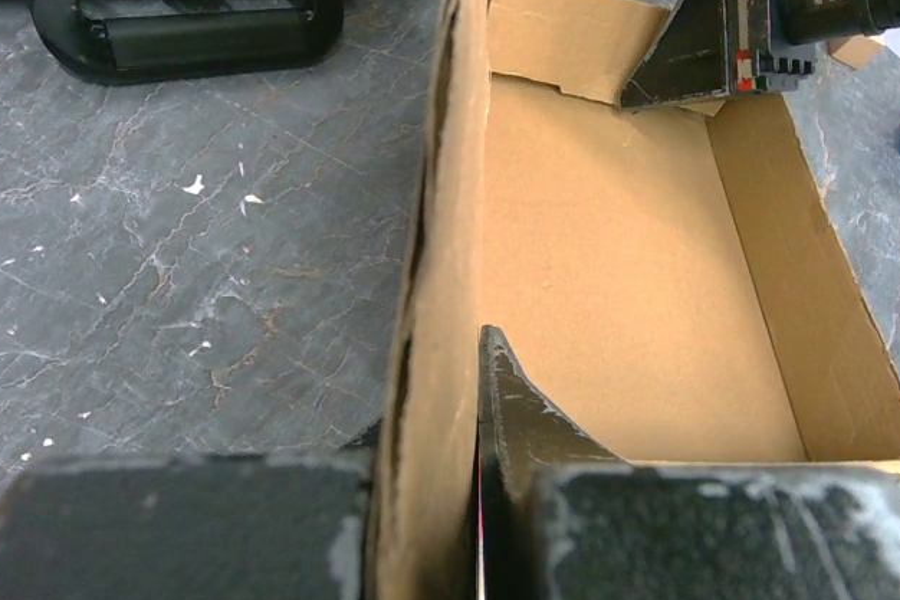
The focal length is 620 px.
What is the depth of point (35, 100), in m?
0.271
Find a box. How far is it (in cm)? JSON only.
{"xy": [627, 236], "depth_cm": 35.2}
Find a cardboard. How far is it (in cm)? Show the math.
Position in the image: (856, 53)
Endpoints: (828, 52), (879, 52)
Size in pixels = 879 - 828 = 51 px
True size ≈ 4.3 cm
Depth = focal length * true size / size in pixels = 620 * 4.3 / 51 = 52.3 cm
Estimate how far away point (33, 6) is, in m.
0.256
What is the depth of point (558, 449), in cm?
7.9
